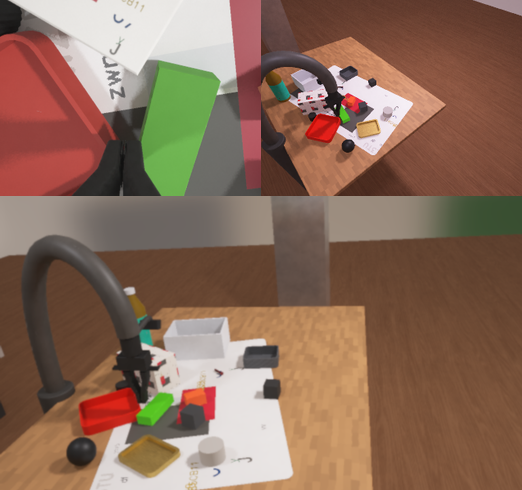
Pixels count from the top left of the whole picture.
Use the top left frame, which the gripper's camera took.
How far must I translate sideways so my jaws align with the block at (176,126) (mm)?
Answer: 32 mm right.
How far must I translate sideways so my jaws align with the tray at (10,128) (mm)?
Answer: 86 mm left.
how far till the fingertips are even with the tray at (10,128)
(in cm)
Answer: Approximately 3.3 cm.
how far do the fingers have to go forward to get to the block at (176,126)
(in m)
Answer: Looks like 0.008 m.
